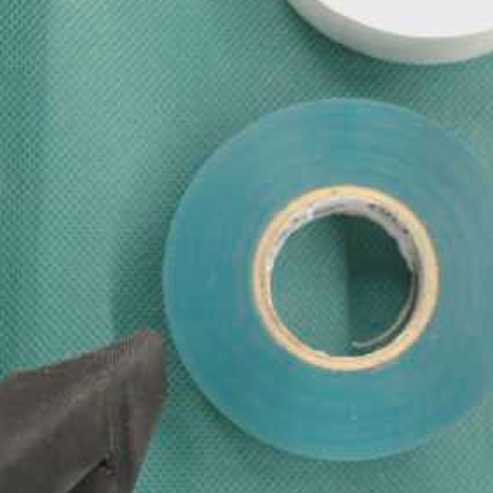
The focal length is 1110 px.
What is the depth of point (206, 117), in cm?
23.8
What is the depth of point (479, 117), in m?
0.240
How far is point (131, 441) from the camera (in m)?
0.152
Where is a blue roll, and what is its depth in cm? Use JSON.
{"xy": [317, 161], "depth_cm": 22.1}
